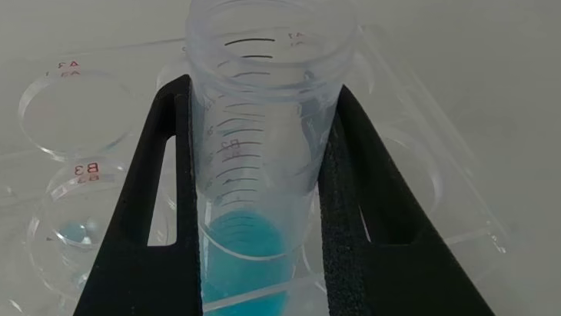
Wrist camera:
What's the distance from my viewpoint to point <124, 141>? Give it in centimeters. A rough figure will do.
approximately 21 centimeters
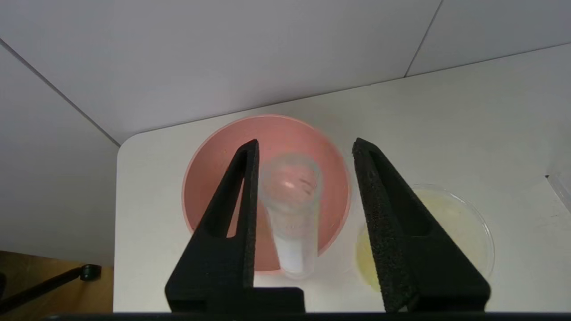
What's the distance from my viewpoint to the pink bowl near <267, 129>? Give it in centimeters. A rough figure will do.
approximately 30 centimeters
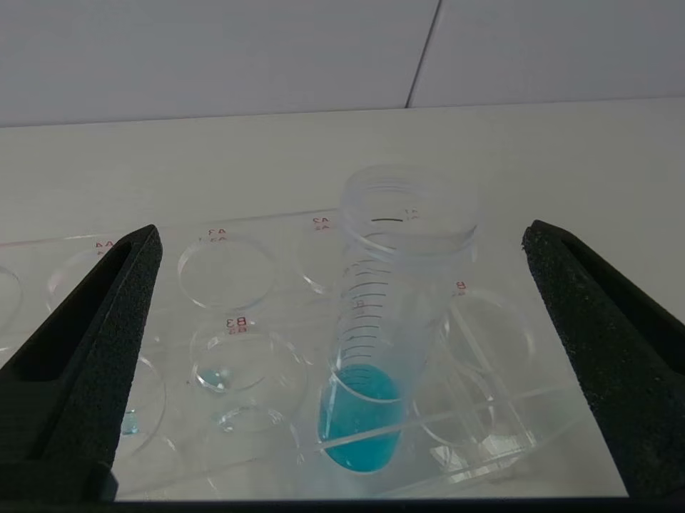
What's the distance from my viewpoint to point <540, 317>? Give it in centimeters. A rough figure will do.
approximately 25 centimeters
